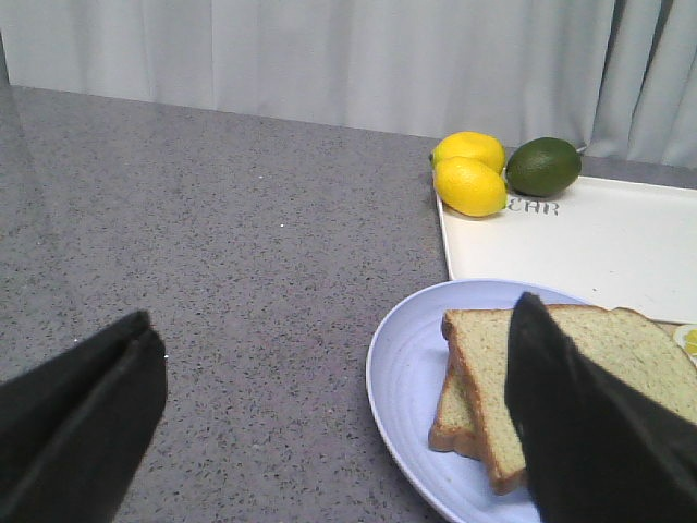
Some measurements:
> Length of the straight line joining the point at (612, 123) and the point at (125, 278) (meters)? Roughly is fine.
0.64 m
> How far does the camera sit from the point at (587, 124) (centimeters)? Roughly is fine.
74 cm
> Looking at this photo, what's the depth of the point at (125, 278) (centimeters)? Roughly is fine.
44 cm
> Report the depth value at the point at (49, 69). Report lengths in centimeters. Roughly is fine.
75 cm
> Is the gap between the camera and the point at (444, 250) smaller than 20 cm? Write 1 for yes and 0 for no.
0
